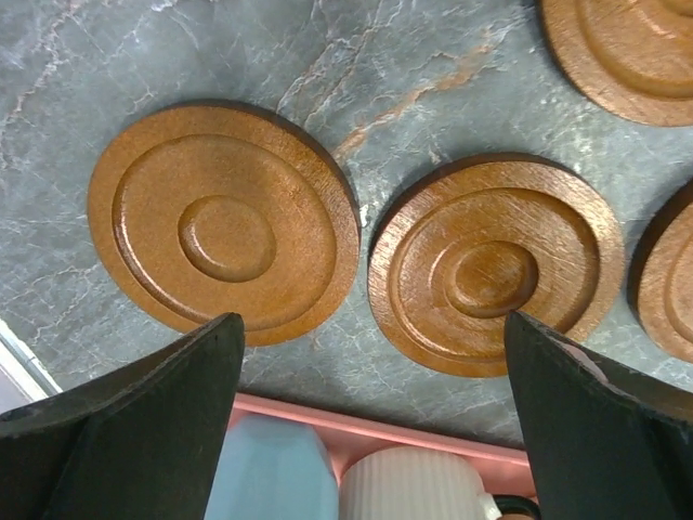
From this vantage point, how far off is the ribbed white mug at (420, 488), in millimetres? 233 mm from the camera.
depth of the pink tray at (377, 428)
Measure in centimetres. Its depth is about 24.8 cm.
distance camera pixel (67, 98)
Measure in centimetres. Roughly 18.0 cm from the viewpoint.
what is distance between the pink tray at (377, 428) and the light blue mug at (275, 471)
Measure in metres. Approximately 0.059 m.
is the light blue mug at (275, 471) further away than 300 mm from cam No
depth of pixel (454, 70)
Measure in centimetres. Roughly 16.6 cm from the viewpoint.
